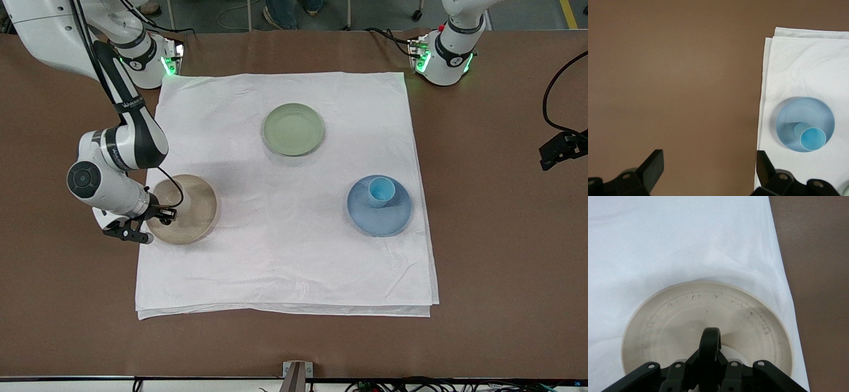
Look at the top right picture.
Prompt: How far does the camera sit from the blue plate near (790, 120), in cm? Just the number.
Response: 56.4

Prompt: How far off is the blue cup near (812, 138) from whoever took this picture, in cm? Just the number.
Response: 51.5

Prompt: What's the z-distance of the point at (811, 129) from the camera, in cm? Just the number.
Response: 50.9

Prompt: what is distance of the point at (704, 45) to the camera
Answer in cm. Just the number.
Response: 56.9

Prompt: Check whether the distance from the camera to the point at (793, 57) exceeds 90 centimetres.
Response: no

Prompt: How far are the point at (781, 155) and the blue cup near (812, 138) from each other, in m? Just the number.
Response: 0.131

